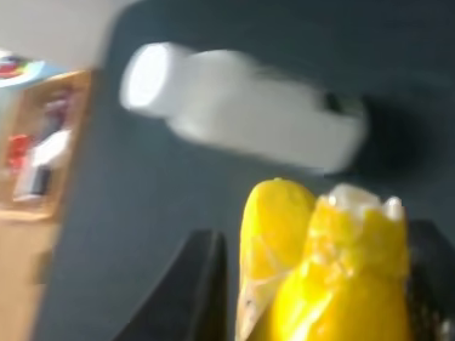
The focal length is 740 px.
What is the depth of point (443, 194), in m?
0.428
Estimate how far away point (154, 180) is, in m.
0.683
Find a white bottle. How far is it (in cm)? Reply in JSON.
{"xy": [219, 100], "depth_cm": 40.9}
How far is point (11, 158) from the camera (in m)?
1.325
